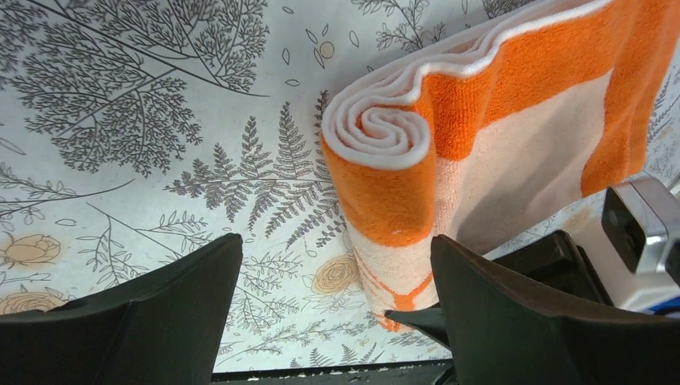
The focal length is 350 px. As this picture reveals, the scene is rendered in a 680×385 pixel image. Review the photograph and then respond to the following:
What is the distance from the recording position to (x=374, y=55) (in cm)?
16.9

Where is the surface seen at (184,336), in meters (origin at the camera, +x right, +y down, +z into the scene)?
(-0.044, 0.039, 0.096)

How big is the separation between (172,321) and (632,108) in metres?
0.315

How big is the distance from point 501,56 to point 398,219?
3.82 inches

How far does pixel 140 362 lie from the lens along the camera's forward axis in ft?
0.247

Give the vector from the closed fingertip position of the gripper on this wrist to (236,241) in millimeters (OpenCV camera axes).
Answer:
(-41, 0, -4)

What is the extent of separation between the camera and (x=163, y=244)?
18.0 cm

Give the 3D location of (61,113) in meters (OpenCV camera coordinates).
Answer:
(-0.106, -0.031, 0.129)

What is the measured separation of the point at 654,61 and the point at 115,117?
319mm

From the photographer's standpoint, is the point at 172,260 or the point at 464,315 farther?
the point at 172,260

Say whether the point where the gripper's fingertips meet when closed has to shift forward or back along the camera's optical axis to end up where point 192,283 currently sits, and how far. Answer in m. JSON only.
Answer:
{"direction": "back", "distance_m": 0.048}

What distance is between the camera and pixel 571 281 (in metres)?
0.210

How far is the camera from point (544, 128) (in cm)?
22.6

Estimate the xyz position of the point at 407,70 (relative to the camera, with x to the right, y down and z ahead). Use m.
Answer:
(0.031, -0.059, 0.161)

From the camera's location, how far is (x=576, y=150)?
25.2cm

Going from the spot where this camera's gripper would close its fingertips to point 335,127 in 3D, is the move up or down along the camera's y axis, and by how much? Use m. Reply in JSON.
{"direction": "up", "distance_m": 0.049}

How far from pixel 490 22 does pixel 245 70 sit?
0.402 feet

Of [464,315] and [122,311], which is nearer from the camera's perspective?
[122,311]

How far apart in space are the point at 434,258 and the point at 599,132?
0.197 m

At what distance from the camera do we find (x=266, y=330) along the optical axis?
260 millimetres

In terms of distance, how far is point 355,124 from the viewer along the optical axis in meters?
0.152

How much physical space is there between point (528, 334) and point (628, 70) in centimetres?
23.7

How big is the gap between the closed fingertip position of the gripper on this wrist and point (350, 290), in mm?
139

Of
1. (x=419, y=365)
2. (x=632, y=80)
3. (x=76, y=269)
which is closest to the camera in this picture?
(x=76, y=269)

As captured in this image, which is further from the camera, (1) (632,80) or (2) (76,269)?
(1) (632,80)

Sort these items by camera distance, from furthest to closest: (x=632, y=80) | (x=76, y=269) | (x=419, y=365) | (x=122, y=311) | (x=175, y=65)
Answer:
(x=419, y=365) → (x=632, y=80) → (x=76, y=269) → (x=175, y=65) → (x=122, y=311)

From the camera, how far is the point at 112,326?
66 mm
